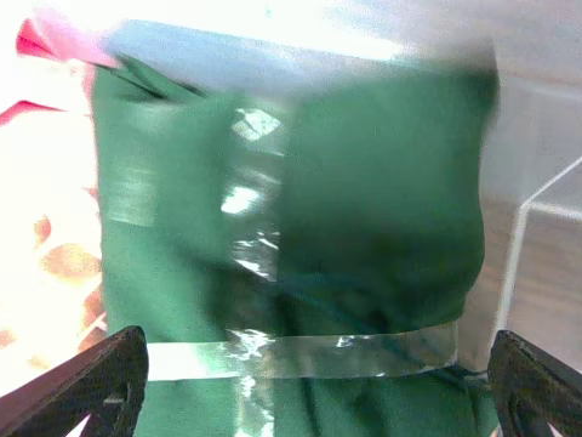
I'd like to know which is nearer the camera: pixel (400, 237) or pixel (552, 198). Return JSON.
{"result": "pixel (400, 237)"}
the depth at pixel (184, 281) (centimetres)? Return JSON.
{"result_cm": 14.5}
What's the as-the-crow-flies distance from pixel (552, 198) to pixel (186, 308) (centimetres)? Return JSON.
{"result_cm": 16.4}
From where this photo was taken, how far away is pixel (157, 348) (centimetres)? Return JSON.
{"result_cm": 14.3}
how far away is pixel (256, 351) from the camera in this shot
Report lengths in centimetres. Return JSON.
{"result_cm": 13.6}
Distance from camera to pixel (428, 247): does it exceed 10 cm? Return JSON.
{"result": true}
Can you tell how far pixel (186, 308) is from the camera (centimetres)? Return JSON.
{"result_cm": 14.2}
